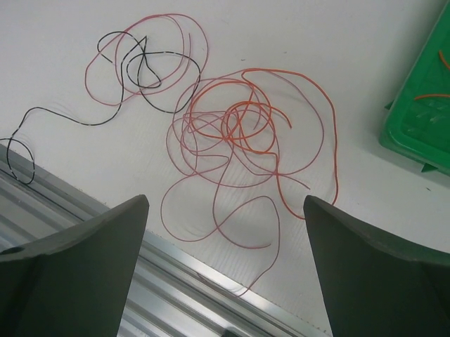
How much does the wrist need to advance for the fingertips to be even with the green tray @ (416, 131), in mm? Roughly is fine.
about 129 millimeters
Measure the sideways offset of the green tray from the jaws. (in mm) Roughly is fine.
197 millimeters right
